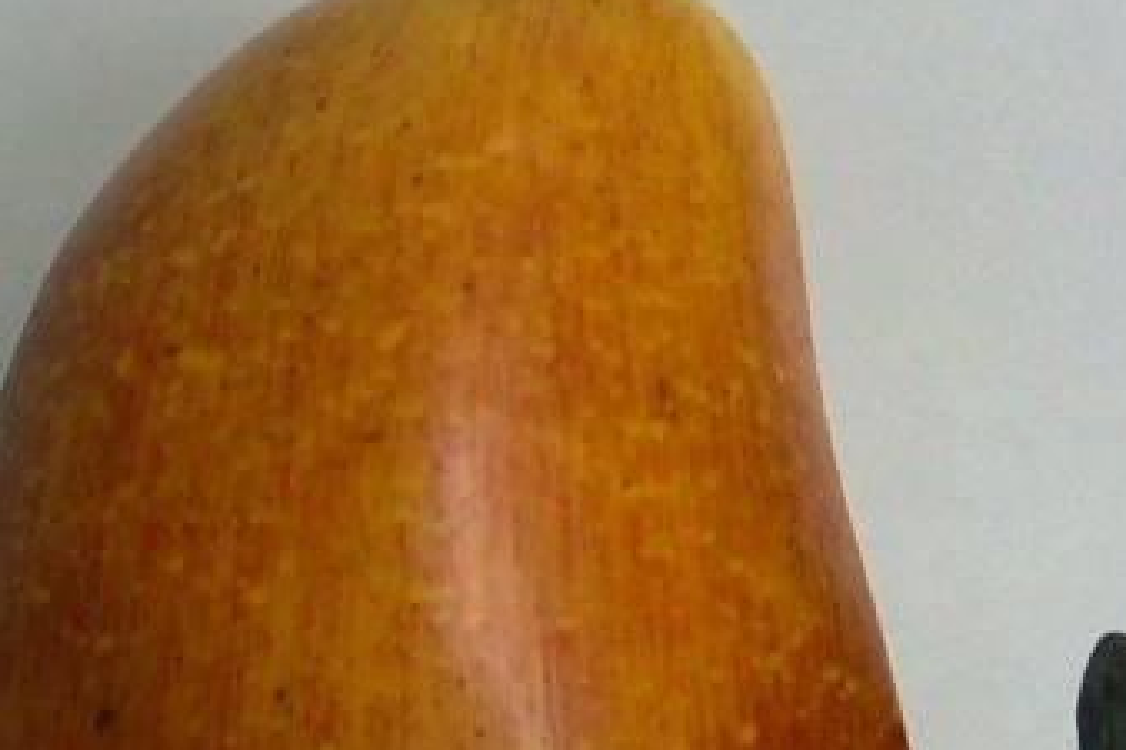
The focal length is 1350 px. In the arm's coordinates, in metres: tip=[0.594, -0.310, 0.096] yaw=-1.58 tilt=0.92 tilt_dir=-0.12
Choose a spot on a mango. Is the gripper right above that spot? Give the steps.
Mango: pixel (434, 661)
Where the gripper would land: (515, 723)
Error right in the picture ~ -0.013 m
Error up in the picture ~ -0.003 m
Picture right, in the arm's axes = (cos(yaw), sin(yaw)) = (cos(-1.58), sin(-1.58)) = (-0.009, -1.000)
Picture up, in the arm's axes = (-sin(yaw), cos(yaw)) = (1.000, -0.009)
Move = error right * picture right + error up * picture up = -0.013 * (-0.009, -1.000) + (-0.003) * (1.000, -0.009) = (-0.003, 0.013) m
Goal = tip + move = (0.594, -0.310) + (-0.003, 0.013) = (0.591, -0.297) m
Length of the move = sqrt((-0.003)**2 + 0.013**2) = 0.013 m
Lined up (within 0.02 m)? 0.013 < 0.02, so yes
